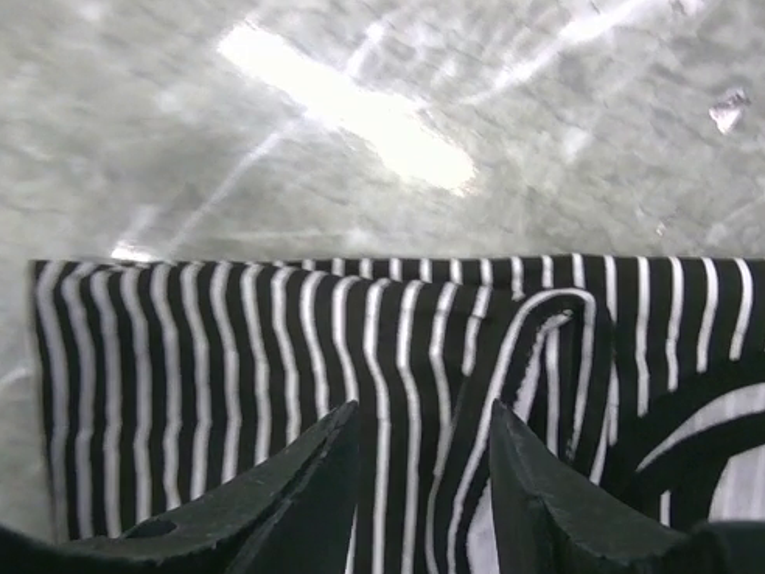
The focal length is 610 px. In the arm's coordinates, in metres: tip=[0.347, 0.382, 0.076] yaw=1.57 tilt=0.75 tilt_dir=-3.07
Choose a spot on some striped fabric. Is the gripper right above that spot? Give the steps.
Striped fabric: at (185, 369)
Going straight down, the gripper lands at: (441, 380)
Offset right in the image: about -0.085 m
Offset up in the image: about 0.003 m
Image right, in the arm's axes = (cos(yaw), sin(yaw)) = (cos(1.57), sin(1.57)) = (0.001, 1.000)
Image up, in the arm's axes = (-sin(yaw), cos(yaw)) = (-1.000, 0.001)
Move = offset right * image right + offset up * image up = -0.085 * (0.001, 1.000) + 0.003 * (-1.000, 0.001) = (-0.003, -0.085) m
Goal = tip + move = (0.347, 0.382) + (-0.003, -0.085) = (0.344, 0.297) m
Length of the move = sqrt((-0.003)^2 + (-0.085)^2) = 0.085 m
Lined up (within 0.02 m)? 0.085 >= 0.02, so no
